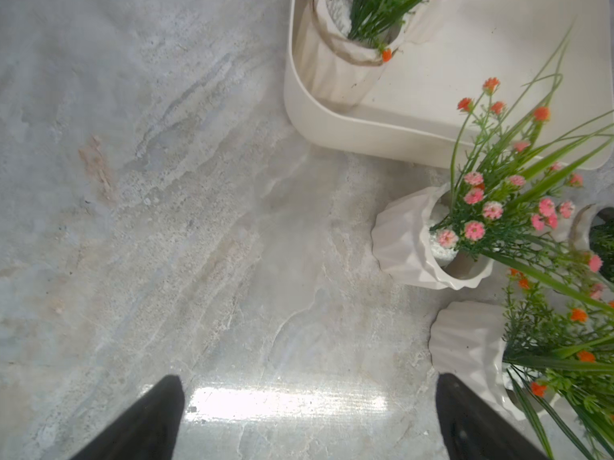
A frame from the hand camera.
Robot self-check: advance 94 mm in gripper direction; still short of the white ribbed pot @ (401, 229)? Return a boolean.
true

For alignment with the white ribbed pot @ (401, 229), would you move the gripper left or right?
right

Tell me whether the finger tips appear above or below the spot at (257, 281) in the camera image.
below

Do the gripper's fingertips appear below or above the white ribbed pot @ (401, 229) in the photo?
below

